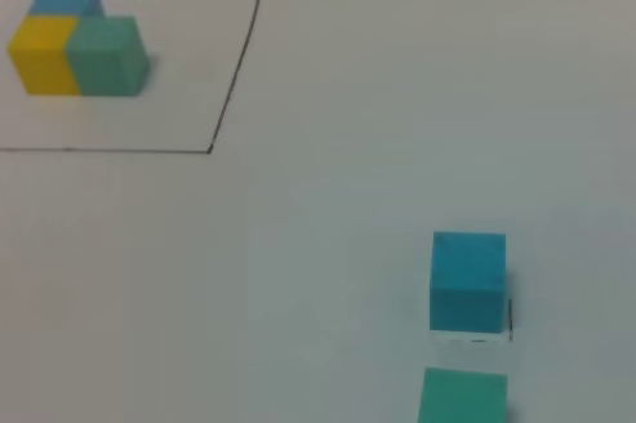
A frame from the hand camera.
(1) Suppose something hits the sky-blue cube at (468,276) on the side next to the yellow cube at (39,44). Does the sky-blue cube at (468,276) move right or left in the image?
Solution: right
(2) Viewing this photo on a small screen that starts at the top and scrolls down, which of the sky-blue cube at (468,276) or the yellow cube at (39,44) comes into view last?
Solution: the sky-blue cube
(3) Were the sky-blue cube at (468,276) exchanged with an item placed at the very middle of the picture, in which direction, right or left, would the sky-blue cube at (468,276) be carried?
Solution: left
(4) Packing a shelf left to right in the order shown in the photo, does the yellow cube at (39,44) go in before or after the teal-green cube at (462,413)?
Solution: before
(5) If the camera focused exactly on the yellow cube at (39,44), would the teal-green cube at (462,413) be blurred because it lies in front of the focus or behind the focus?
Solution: in front of the focus
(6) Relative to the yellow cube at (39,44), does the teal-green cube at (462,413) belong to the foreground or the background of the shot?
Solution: the foreground
